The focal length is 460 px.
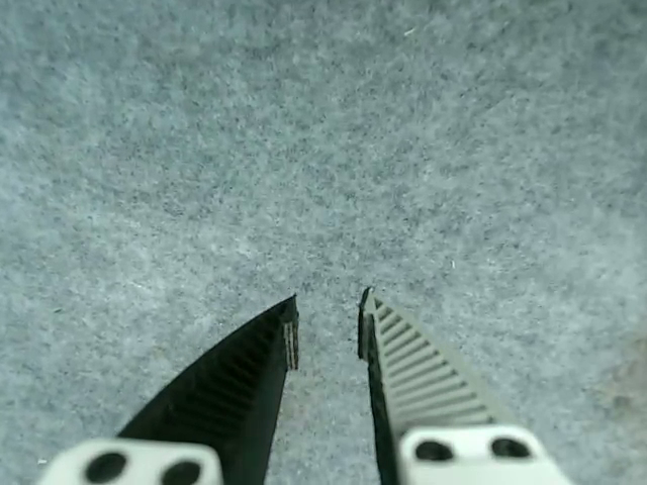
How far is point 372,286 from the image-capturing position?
0.154m

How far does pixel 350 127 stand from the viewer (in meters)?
0.134

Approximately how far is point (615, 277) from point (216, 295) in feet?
0.439

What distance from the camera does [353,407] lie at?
17.4cm

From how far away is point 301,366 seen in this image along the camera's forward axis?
167mm

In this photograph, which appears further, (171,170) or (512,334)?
(512,334)

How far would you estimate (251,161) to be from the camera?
5.45 inches

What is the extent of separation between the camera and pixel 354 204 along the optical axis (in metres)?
0.143

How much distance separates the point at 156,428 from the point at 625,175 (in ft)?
0.474

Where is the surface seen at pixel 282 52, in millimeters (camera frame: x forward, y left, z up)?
(127, 11, 53)

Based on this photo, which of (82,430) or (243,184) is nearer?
(243,184)

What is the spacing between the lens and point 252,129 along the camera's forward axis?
0.443 feet

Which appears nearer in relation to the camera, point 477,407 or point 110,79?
point 477,407

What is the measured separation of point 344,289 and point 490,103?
0.240 ft

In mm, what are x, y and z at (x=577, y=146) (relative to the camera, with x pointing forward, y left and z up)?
(136, -75, 29)

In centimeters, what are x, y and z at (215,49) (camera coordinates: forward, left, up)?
(12.7, 3.0, 5.3)

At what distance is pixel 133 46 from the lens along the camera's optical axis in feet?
0.415

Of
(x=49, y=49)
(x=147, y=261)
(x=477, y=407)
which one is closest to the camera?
(x=477, y=407)

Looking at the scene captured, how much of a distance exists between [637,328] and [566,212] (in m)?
0.055

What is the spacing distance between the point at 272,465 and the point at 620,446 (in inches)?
5.46

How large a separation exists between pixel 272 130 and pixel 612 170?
10.3cm

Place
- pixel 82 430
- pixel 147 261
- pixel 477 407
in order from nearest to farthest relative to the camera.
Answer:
pixel 477 407
pixel 147 261
pixel 82 430

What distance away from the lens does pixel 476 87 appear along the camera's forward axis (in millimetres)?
130
